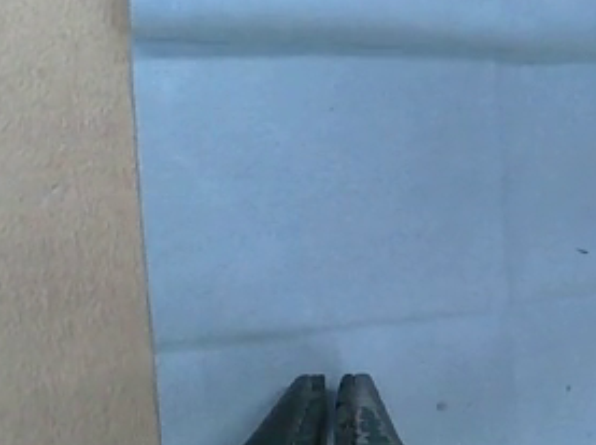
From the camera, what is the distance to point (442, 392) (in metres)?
0.159

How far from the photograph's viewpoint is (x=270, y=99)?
0.149 metres

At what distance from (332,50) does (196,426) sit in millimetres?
71

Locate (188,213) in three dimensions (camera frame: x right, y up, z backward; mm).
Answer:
(-18, 1, -146)

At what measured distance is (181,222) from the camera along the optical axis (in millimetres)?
146

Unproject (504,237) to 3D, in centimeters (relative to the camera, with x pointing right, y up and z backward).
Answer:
(4.0, -0.3, -16.1)

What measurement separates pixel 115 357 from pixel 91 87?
45 millimetres

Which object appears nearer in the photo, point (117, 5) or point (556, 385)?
point (117, 5)

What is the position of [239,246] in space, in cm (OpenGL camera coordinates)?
(-1.0, -0.4, -14.8)

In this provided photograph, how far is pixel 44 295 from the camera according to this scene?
0.141 metres

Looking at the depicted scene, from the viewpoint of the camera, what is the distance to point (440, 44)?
0.511ft

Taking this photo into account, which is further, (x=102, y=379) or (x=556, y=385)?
(x=556, y=385)

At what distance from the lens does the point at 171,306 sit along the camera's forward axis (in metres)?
0.146

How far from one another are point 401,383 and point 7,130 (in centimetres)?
8.2

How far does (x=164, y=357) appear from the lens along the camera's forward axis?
0.479 ft

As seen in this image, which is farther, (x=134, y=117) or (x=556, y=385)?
(x=556, y=385)

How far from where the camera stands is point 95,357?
14.3 centimetres

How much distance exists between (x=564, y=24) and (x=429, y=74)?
0.031m

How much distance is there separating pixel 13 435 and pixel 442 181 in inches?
3.42

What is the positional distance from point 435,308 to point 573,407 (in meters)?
0.038

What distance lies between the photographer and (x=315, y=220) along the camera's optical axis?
15.1 cm
